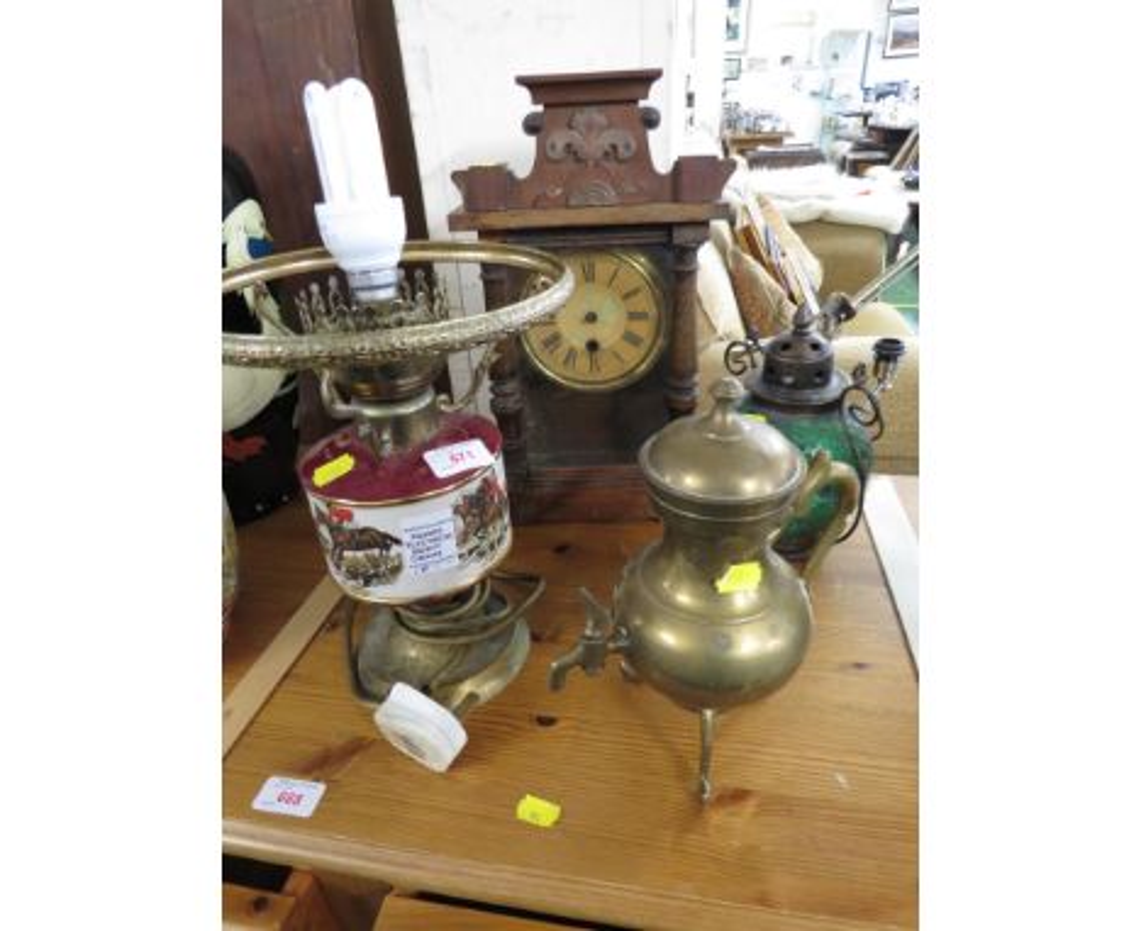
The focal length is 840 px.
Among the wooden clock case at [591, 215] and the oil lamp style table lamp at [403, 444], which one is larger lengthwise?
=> The oil lamp style table lamp
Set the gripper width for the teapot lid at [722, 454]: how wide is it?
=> 9.9 cm
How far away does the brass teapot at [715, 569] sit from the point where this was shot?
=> 53.6 cm
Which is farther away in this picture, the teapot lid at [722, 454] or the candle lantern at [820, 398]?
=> The candle lantern
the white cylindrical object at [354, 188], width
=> 4.9 cm
